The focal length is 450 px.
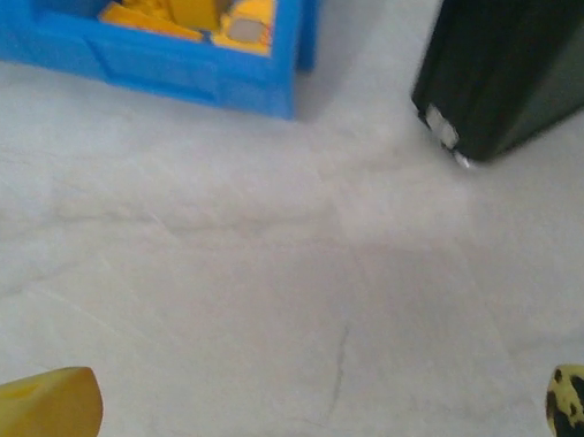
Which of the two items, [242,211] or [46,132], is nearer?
[242,211]

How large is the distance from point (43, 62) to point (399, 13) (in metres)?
0.24

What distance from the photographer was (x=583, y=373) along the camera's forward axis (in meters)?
0.08

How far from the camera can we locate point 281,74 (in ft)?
0.74

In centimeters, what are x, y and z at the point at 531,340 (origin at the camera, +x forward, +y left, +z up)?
(21.8, -11.9, -6.1)

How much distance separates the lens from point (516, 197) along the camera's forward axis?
0.836ft

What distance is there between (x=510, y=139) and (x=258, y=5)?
0.17 metres

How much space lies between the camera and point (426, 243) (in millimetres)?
243

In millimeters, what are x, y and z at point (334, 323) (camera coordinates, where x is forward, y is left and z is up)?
(224, -21, -52)

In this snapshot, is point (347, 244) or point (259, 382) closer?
point (259, 382)

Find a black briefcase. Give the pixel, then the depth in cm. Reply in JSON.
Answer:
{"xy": [563, 35], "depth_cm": 16.4}

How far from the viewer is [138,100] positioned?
0.29 metres

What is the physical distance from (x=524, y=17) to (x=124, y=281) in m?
0.22

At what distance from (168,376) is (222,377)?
0.03 metres

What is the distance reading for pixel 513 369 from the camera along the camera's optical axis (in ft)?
0.69

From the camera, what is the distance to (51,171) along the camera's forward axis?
268 mm

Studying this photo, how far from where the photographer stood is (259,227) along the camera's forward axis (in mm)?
249
